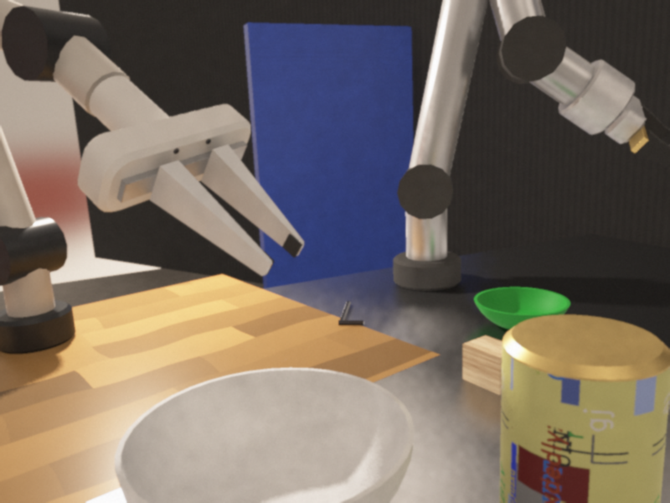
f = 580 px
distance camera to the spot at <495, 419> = 42 cm
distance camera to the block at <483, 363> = 46 cm
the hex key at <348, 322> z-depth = 62 cm
